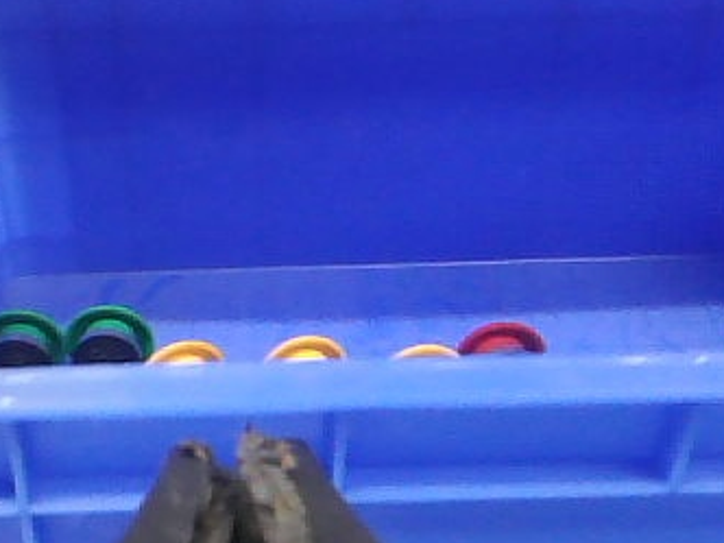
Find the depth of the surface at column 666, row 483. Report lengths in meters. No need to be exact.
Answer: 0.23 meters
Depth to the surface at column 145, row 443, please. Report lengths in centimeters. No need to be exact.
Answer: 21 centimeters
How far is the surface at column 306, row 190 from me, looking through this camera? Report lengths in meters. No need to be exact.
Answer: 0.53 meters
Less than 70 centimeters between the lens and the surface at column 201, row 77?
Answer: yep
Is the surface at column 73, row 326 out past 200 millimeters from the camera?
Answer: yep
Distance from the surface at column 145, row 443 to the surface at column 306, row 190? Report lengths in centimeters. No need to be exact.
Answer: 33 centimeters
